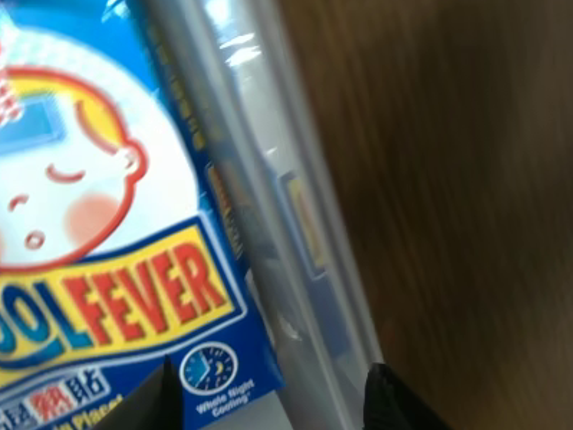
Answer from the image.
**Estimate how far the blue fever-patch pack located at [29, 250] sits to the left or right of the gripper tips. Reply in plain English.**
Measured sideways from the fingers, the position of the blue fever-patch pack located at [29, 250] is 7.2 centimetres left.

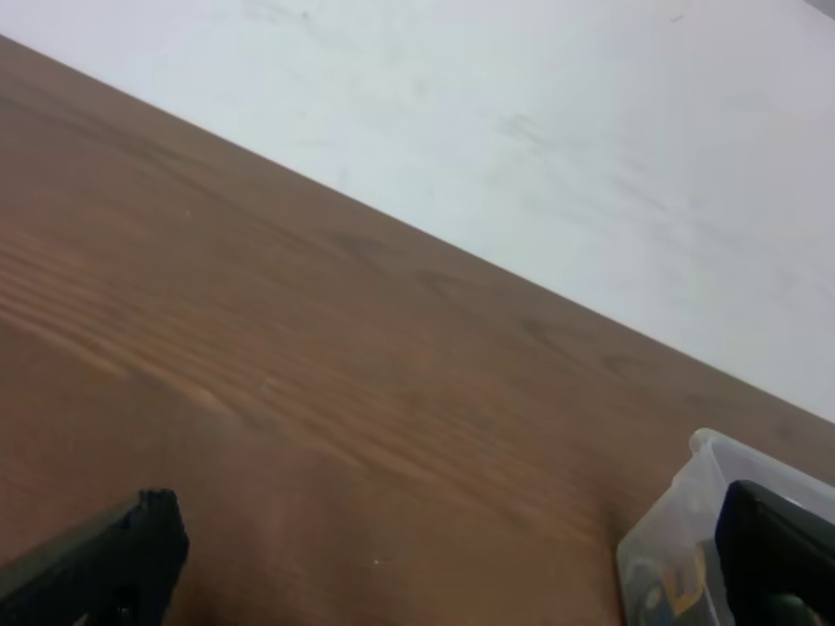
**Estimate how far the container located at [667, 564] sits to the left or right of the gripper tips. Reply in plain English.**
Measured sideways from the fingers, the position of the container located at [667, 564] is 12.4 centimetres right.

